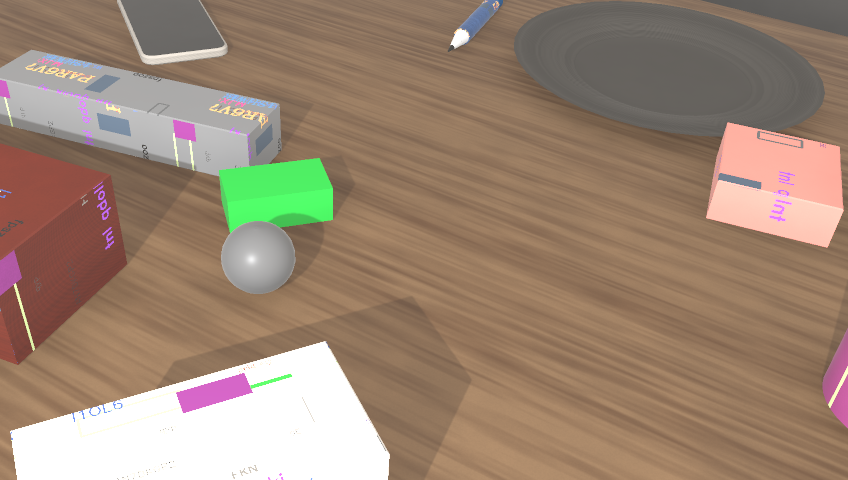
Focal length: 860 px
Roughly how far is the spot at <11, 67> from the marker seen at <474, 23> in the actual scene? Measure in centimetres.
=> 37.7 centimetres
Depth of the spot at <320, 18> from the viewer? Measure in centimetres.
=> 78.1 centimetres
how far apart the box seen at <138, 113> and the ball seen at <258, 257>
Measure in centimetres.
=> 17.0 centimetres
